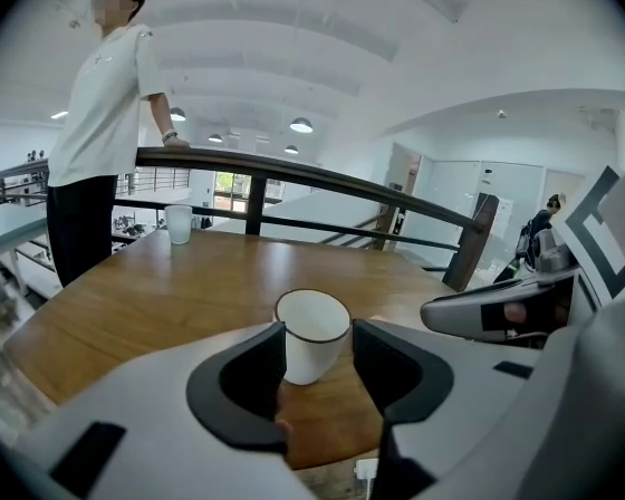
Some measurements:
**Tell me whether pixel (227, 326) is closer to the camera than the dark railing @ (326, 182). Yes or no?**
Yes

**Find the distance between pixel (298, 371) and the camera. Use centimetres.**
Approximately 14.6 centimetres.

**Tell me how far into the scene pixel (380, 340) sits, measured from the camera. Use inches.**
About 2.7 inches.

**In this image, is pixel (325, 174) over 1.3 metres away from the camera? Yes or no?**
No

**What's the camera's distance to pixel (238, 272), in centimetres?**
36.1 centimetres.

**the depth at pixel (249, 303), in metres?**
Approximately 0.282 metres.

